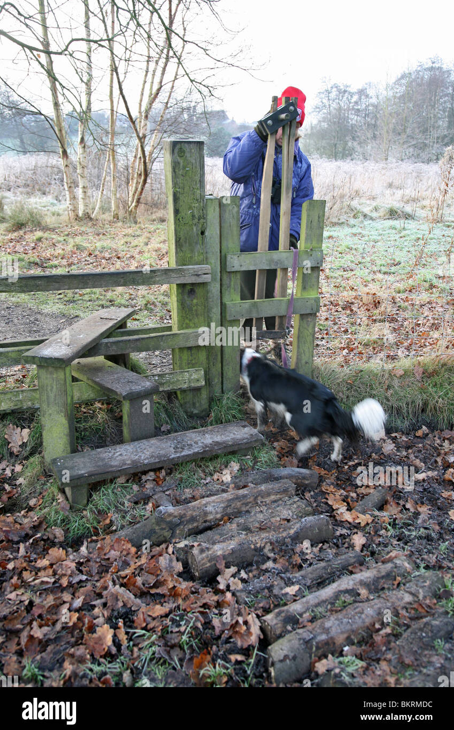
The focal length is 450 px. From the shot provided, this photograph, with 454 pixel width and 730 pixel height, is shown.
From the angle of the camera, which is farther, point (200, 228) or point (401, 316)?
point (401, 316)

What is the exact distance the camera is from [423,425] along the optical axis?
4.77m

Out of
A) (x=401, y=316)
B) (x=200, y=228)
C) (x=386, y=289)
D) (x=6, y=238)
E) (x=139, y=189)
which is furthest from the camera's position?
(x=139, y=189)

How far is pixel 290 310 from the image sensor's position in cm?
455

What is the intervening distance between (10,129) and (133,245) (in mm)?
33537

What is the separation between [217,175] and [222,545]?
19.3 metres

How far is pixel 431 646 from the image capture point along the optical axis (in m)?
2.18

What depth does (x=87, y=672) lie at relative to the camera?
2.17 meters

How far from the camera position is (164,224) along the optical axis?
14605mm

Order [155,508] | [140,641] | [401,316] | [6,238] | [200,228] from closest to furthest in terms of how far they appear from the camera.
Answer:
[140,641] → [155,508] → [200,228] → [401,316] → [6,238]

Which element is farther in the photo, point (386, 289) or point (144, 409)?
point (386, 289)

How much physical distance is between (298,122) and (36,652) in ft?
15.5

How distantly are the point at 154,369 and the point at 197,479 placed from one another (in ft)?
6.22

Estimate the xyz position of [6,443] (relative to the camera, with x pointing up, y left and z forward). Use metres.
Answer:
(-0.68, 1.93, 3.90)

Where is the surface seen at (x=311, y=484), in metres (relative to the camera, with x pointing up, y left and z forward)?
(-1.00, -0.71, 3.74)

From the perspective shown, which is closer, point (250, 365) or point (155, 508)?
point (155, 508)

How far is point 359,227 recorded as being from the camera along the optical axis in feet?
43.6

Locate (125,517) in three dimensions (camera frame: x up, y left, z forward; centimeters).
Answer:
(-113, 75, 330)

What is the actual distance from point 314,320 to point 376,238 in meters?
8.23

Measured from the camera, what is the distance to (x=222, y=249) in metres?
4.25

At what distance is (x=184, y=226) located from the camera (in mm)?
4039

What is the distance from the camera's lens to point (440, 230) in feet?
41.8

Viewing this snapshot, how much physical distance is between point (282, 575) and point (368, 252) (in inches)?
362
